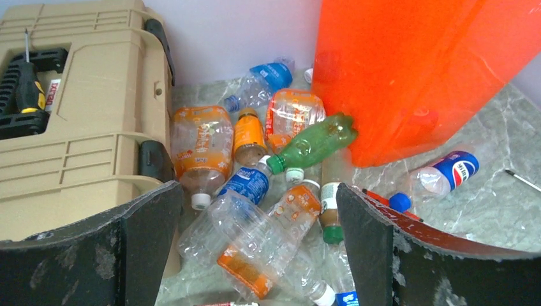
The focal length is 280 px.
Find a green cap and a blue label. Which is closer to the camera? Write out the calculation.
Green cap: at (333, 233), depth ≈ 41.4 cm
Blue label: at (457, 165), depth ≈ 46.7 cm
Comparison: 41.4 < 46.7
Closer: green cap
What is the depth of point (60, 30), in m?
0.39
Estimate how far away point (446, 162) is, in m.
0.47
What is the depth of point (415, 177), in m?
0.47
